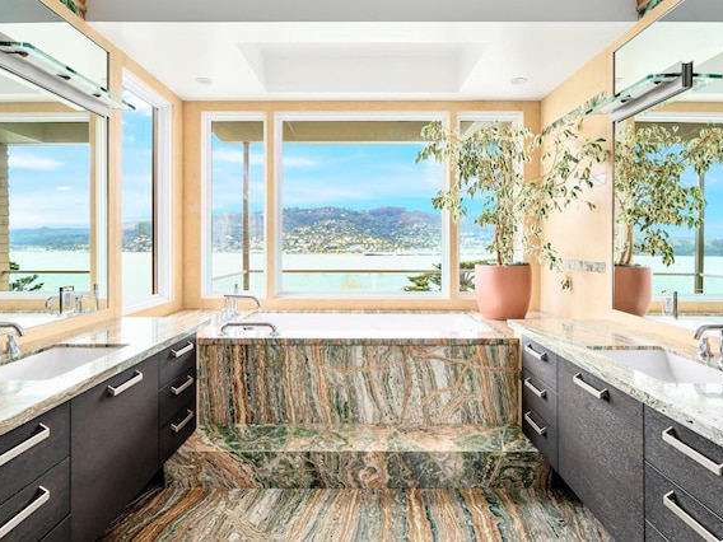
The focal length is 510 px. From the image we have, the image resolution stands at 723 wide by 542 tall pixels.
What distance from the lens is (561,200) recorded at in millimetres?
3535

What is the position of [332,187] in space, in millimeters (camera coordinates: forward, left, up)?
(4257, 240, 701)

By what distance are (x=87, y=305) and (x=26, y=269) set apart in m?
0.54

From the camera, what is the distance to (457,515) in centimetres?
239

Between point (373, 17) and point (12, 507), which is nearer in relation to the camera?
point (12, 507)

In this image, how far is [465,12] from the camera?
2693 mm

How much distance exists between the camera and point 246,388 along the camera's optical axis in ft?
9.48

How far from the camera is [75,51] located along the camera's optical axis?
2.64 m

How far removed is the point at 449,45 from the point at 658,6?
1.36 metres

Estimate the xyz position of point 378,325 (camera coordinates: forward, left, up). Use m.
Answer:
(3.73, -0.13, -0.40)

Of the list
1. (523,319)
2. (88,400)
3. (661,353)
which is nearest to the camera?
(88,400)

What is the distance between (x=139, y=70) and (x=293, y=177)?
1.36 metres

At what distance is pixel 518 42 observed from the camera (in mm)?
2918

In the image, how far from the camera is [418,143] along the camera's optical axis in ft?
13.7

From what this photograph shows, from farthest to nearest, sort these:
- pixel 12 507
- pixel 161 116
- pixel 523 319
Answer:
pixel 161 116 → pixel 523 319 → pixel 12 507

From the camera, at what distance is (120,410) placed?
6.50 ft

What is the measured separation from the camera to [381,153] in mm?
4231

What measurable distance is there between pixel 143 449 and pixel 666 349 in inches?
89.8

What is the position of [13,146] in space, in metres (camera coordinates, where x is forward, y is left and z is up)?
(2.15, 1.48, 0.53)

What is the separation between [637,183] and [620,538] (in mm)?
1744

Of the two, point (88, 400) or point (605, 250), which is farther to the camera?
point (605, 250)

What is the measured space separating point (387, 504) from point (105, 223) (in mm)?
2203

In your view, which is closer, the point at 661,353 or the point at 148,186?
the point at 661,353
